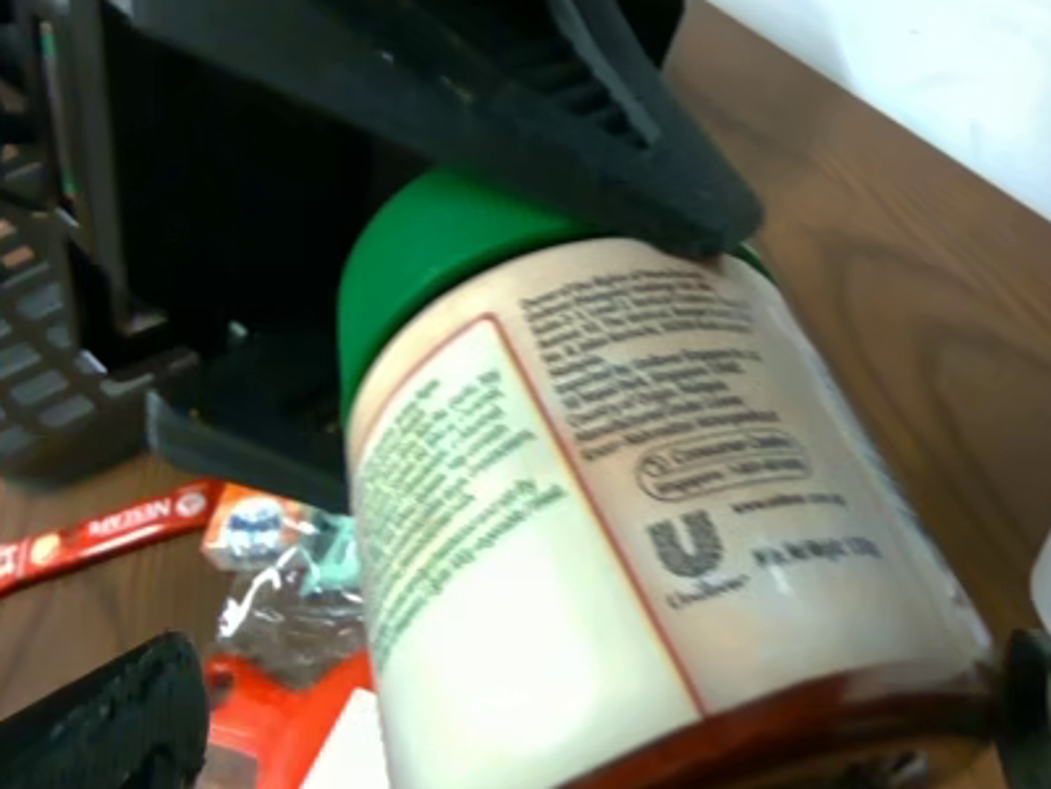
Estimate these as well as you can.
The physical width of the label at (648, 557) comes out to 5.8 centimeters.
